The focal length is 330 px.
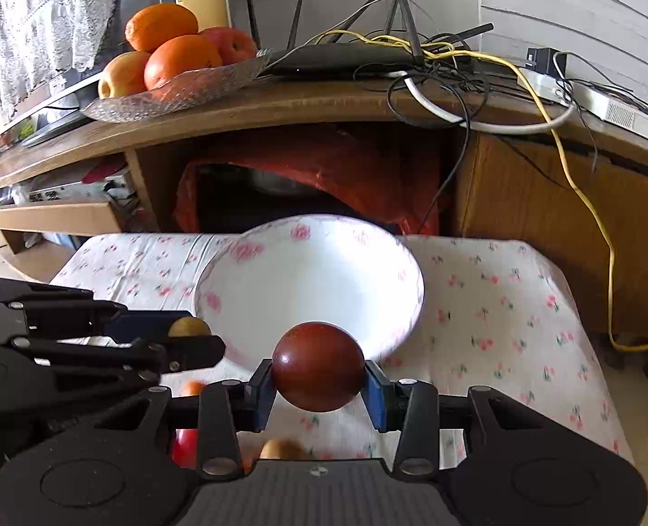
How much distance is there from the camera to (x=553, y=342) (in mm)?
226

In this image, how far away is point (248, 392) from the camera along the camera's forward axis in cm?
10.0

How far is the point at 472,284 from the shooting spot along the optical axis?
0.287 metres

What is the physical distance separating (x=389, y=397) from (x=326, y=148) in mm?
356

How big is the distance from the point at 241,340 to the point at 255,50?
0.336 meters

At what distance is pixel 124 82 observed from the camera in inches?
11.29

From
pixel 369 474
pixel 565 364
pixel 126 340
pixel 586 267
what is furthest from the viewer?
pixel 586 267

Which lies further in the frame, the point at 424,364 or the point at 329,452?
the point at 424,364

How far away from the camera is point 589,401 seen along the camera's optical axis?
17.8 cm

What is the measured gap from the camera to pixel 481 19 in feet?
1.408

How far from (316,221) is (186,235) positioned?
0.156 meters

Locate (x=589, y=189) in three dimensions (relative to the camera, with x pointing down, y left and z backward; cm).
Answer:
(-8.0, -26.8, -25.6)

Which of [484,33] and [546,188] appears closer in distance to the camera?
[546,188]

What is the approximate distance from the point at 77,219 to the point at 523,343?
557 millimetres

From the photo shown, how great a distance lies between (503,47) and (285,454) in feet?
2.158

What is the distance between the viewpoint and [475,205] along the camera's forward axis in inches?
12.81

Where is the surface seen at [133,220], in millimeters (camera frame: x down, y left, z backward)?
(-61, 255, -397)

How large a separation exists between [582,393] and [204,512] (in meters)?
0.267

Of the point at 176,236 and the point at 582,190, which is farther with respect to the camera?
the point at 176,236

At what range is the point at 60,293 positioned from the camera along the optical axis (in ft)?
0.468

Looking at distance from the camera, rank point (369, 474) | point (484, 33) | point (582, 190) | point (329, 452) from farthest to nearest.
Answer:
point (484, 33), point (582, 190), point (329, 452), point (369, 474)

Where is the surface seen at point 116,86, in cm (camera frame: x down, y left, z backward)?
(-20.3, 23.0, -28.6)

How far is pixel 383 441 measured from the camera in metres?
0.188
